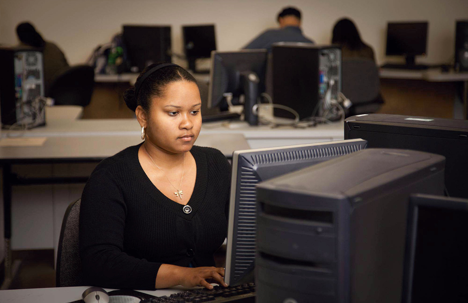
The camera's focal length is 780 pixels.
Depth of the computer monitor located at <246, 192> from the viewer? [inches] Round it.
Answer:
Roughly 69 inches
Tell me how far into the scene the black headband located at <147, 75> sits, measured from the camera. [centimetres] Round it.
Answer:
Roughly 225 centimetres
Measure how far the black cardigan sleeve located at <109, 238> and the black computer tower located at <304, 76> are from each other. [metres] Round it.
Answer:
Roughly 1.99 metres
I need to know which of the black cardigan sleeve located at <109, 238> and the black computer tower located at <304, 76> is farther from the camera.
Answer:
The black computer tower
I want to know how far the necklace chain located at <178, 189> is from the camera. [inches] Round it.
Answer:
Roughly 88 inches
